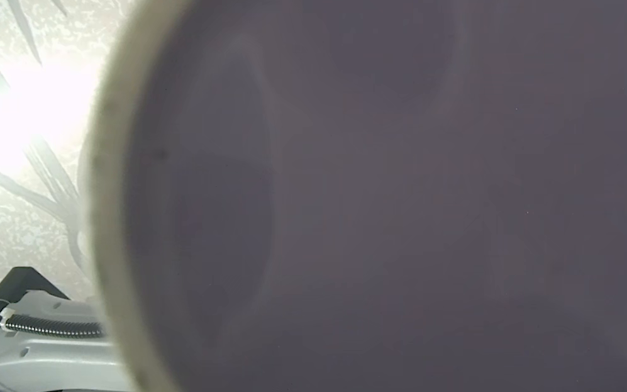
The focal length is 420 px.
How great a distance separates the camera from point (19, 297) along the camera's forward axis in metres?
0.410

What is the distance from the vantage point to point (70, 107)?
2.339 feet

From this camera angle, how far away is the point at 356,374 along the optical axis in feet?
0.227

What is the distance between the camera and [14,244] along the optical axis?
2.656 ft

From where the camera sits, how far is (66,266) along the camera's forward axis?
2.694ft

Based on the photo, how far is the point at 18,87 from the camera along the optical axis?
0.707 m

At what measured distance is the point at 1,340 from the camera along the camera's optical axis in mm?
390

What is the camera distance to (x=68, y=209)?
30.70 inches

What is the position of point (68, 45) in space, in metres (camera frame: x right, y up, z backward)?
(-0.334, 0.204, -0.677)

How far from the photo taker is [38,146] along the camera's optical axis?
741 millimetres
